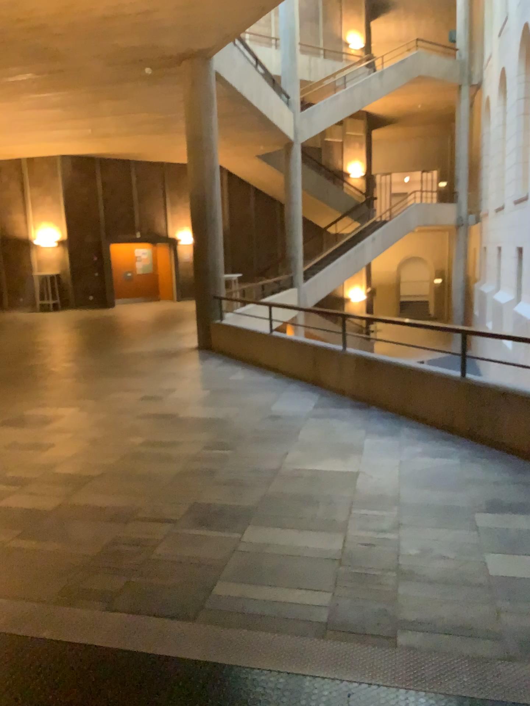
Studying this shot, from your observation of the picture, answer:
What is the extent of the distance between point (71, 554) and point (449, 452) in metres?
2.94

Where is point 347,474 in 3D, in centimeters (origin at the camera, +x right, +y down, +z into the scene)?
(62, 95, 434)

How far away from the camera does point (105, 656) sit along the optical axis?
8.02 ft

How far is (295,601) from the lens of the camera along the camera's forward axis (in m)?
2.81

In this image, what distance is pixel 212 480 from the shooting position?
14.2 feet

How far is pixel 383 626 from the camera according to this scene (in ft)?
8.54

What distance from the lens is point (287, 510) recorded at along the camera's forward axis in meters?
3.79

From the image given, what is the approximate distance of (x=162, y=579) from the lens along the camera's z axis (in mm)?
3021

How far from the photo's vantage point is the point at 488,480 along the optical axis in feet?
13.7

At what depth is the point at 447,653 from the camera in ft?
7.90

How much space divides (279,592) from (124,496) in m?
1.57

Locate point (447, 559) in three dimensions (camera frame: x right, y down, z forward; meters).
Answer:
(0.97, 1.14, 3.13)

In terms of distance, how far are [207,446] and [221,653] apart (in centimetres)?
260

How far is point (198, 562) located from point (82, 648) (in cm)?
81

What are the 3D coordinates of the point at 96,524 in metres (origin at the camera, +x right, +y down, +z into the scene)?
(-1.03, 1.10, 3.66)

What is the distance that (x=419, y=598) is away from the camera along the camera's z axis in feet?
9.19
